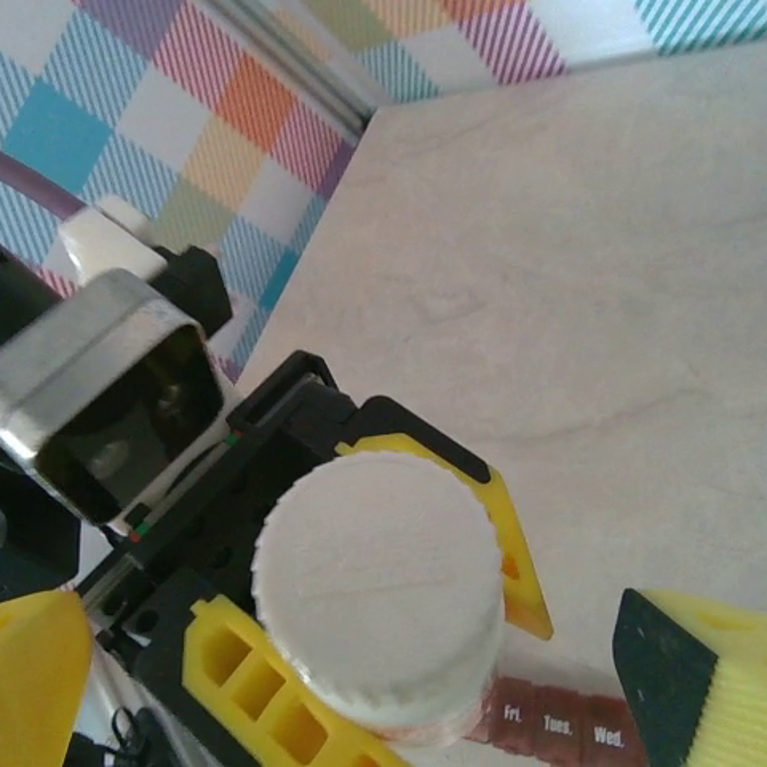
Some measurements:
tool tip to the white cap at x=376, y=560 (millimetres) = 11
